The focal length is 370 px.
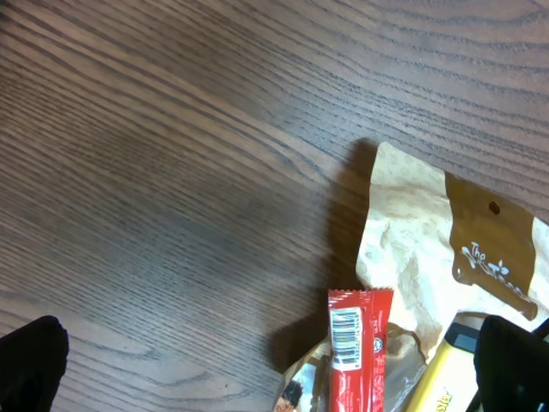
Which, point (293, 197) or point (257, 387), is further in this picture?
point (257, 387)

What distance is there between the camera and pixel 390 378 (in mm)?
202

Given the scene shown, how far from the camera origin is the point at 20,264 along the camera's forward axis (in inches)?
8.71

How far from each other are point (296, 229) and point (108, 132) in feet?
0.402

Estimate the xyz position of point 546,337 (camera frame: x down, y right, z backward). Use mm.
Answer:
(84, 174, -240)

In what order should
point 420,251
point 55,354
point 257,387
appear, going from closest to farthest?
point 55,354 → point 420,251 → point 257,387

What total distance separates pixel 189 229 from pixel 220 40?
108 millimetres

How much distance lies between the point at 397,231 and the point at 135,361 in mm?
184

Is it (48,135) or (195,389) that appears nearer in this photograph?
(48,135)

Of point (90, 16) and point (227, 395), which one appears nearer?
point (90, 16)

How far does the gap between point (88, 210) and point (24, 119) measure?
6.1 centimetres

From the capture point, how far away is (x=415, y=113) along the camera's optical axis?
0.214 metres

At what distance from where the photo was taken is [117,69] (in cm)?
20.0

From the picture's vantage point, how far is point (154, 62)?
20.0 centimetres

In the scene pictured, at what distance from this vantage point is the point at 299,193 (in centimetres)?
22.1

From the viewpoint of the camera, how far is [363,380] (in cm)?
19.4

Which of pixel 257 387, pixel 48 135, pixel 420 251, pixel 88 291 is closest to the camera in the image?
pixel 420 251

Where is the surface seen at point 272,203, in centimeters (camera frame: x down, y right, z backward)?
(-0.2, -0.1, -22.1)

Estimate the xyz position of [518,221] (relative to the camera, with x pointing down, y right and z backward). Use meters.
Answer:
(0.009, 0.140, -0.215)

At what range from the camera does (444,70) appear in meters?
0.210

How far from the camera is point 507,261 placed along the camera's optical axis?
0.660ft

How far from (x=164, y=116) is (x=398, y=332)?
17.3 cm
